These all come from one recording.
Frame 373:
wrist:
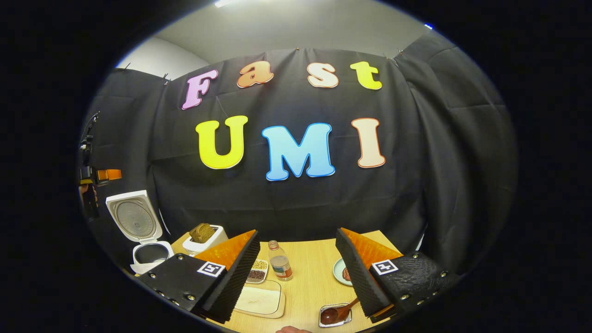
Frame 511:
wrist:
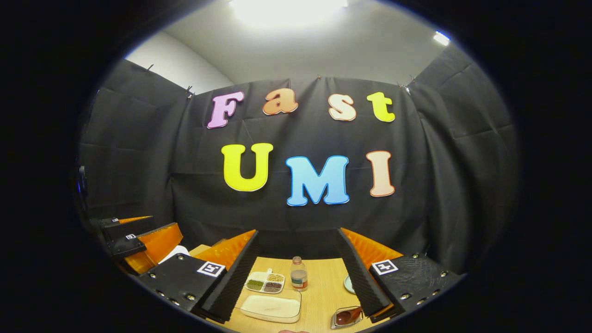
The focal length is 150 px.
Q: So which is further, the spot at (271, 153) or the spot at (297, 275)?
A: spot at (271, 153)
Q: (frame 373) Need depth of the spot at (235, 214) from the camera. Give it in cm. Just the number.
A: 75.9
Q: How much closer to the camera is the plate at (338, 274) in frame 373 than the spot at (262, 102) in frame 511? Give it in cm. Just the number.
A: 56.6
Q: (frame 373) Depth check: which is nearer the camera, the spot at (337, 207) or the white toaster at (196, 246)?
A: white toaster at (196, 246)
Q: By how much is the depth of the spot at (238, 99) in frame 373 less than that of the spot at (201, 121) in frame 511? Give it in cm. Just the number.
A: 14.3
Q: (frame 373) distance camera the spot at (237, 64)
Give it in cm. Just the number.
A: 73.5
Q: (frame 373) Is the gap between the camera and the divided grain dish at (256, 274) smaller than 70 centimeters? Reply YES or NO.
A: YES
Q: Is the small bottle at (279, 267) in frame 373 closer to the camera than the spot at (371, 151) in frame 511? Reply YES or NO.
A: YES
